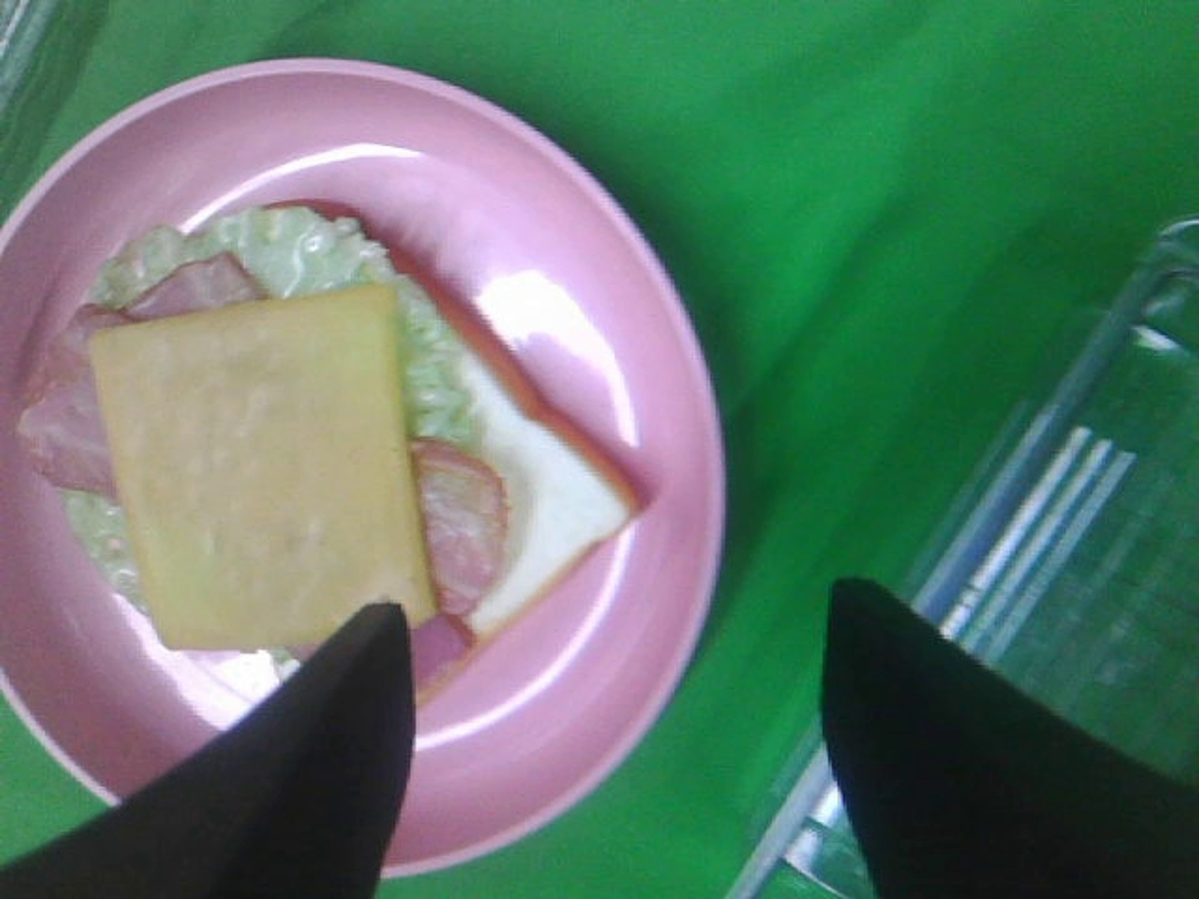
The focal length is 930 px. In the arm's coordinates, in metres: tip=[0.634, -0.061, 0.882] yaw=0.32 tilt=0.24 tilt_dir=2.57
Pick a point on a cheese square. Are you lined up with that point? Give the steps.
Cheese square: at (255, 412)
Going straight down, the gripper lands at: (662, 448)
Gap right in the picture ~ -0.104 m
Gap up in the picture ~ 0.009 m
Picture right, in the arm's axes = (cos(yaw), sin(yaw)) = (cos(0.32), sin(0.32)) = (0.949, 0.315)
Picture up, in the arm's axes = (-sin(yaw), cos(yaw)) = (-0.315, 0.949)
Move = gap right * picture right + gap up * picture up = -0.104 * (0.949, 0.315) + 0.009 * (-0.315, 0.949) = (-0.102, -0.024) m
Target = tip + move = (0.634, -0.061) + (-0.102, -0.024) = (0.532, -0.085) m
Length of the move = sqrt((-0.102)**2 + (-0.024)**2) = 0.105 m
Lined up (within 0.02 m)? 0.105 >= 0.02, so no
